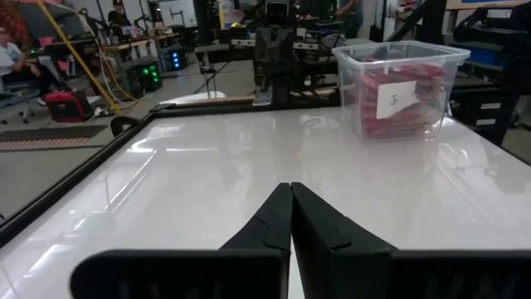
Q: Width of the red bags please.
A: 13.8 cm or so.
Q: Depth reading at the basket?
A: Looks like 44.2 cm.
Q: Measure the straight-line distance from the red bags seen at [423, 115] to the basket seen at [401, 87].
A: They're about 7.6 cm apart.
